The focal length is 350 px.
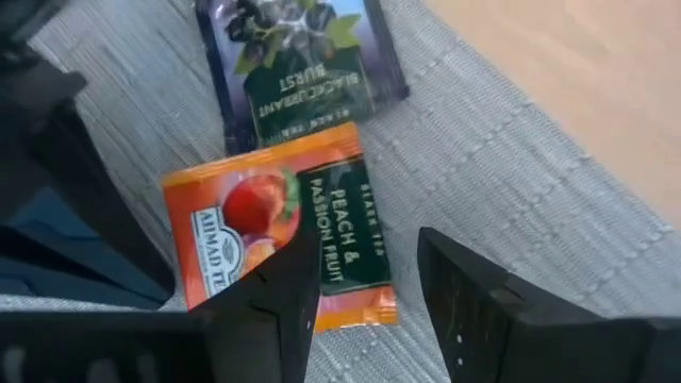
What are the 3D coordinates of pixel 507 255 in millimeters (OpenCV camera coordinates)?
(51, 20, 106)

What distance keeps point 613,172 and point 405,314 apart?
7.6cm

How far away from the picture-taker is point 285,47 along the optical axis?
121 millimetres

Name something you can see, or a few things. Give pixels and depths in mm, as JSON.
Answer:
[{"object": "blackcurrant sachet", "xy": [298, 64], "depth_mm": 120}]

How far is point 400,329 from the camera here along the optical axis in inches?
4.36

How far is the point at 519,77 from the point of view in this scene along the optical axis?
4.24 inches

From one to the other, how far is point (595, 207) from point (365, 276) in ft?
0.236

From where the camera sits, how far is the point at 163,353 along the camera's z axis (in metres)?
0.036

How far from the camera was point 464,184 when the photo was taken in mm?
109

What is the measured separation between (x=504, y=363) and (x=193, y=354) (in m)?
0.053

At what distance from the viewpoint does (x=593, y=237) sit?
10.2 cm

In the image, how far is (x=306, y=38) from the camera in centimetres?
12.0

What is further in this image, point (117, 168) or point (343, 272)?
point (117, 168)

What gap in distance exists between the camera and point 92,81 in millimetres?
136

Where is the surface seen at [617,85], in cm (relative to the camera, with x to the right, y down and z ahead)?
(8.3, -3.2, 10.3)

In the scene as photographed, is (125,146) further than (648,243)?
Yes

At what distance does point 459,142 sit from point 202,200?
8.9 cm
